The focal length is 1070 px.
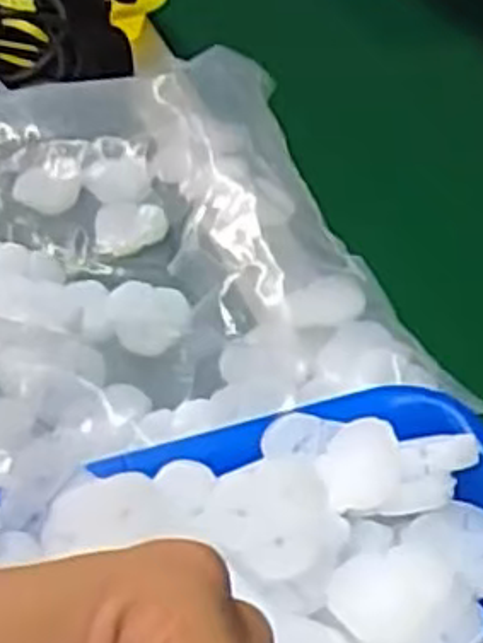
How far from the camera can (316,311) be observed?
0.469 metres

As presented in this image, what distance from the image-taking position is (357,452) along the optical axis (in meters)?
0.354

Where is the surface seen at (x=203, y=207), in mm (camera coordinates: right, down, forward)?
(-17, -51, 484)

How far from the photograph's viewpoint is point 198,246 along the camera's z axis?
483 mm

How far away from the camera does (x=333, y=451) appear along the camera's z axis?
0.360m

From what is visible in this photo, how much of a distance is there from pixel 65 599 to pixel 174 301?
26.9 cm

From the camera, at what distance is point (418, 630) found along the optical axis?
30.4 cm

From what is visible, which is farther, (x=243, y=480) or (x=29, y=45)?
(x=29, y=45)

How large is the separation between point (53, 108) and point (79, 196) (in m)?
0.052

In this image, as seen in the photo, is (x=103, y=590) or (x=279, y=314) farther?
(x=279, y=314)

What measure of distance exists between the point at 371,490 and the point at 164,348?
14.5cm

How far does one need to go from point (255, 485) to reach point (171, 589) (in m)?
0.120

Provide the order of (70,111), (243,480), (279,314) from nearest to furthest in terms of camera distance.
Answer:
(243,480), (279,314), (70,111)

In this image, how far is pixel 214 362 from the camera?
0.448 meters

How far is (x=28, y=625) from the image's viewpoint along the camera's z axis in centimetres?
20.9

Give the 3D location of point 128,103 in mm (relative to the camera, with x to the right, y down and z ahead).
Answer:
(-57, -111, 551)

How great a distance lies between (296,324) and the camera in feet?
1.533

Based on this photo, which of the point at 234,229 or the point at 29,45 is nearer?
the point at 234,229

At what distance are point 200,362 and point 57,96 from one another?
177 mm

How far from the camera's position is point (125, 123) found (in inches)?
22.17

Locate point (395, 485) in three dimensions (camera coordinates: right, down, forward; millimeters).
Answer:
(50, 53, 344)

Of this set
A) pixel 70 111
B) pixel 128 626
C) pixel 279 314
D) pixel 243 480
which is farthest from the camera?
pixel 70 111

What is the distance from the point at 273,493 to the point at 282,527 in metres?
0.011
